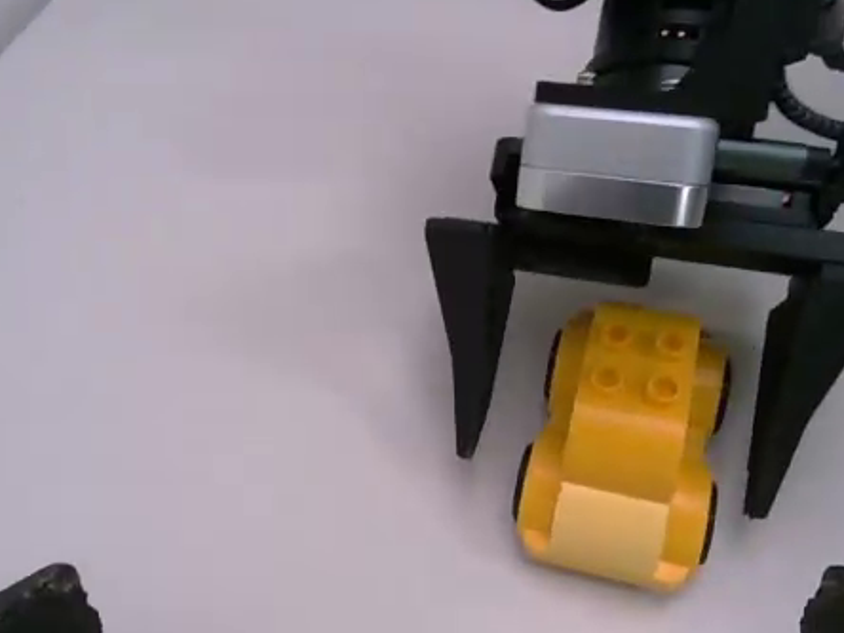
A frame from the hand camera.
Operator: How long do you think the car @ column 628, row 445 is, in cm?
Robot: 8.4 cm.
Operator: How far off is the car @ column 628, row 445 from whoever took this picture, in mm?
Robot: 212 mm.
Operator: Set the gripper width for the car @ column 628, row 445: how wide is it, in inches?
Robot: 1.9 in.
